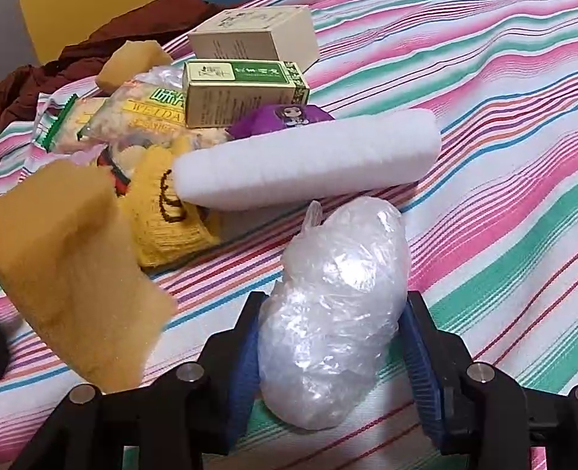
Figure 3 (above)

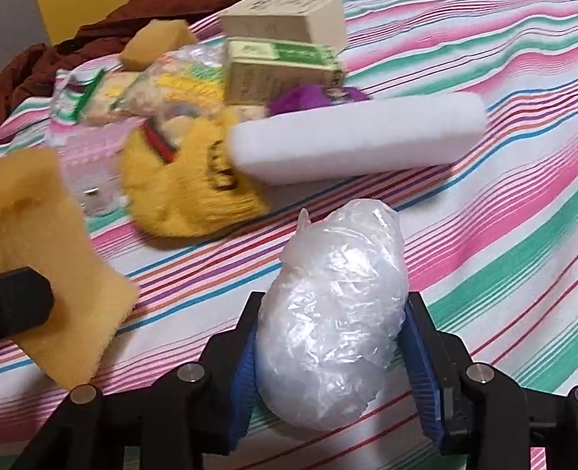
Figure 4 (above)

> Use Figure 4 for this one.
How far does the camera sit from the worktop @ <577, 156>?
Roughly 14.8 centimetres.
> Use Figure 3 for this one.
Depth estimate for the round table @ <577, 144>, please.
Approximately 14.9 centimetres.
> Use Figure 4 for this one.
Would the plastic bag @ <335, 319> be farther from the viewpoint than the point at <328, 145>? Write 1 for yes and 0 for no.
0
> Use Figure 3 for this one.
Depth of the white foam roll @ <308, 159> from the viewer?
The depth is 12.2 centimetres.
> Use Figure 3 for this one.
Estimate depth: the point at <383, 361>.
Roughly 10.2 centimetres from the viewpoint.
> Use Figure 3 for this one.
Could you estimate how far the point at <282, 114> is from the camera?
Estimated at 17.3 centimetres.
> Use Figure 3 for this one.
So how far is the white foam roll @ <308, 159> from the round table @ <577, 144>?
The distance is about 14.9 centimetres.
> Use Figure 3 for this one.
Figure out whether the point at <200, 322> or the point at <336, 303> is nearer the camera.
The point at <336, 303> is nearer the lens.
